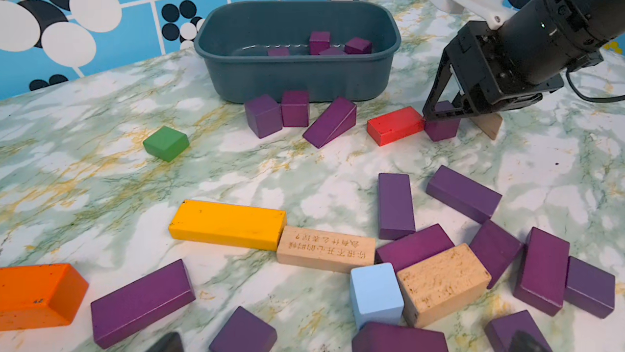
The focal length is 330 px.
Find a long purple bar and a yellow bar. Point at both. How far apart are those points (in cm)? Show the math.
Long purple bar: at (158, 293), depth ≈ 22.8 cm
Yellow bar: at (220, 224), depth ≈ 27.0 cm
Gap across the image ≈ 4.8 cm
Depth gap = 27.0 - 22.8 = 4.2 cm
Straight-line distance = sqrt(gap across the image^2 + depth gap^2) = sqrt(4.8^2 + 4.2^2) = 6.4 cm
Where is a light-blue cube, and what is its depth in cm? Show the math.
Location: (377, 301)
Opposite edges: (351, 300), (400, 292)
Apparent size = sqrt((400 - 351)^2 + (300 - 292)^2) = 50 px
Actual size ≈ 3.3 cm
Depth = focal length * actual size / apparent size = 330 * 3.3 / 50 = 21.8 cm
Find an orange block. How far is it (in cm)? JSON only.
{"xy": [21, 297], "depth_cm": 20.9}
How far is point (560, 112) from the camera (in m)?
0.412
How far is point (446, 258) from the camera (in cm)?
23.6
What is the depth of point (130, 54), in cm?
48.3
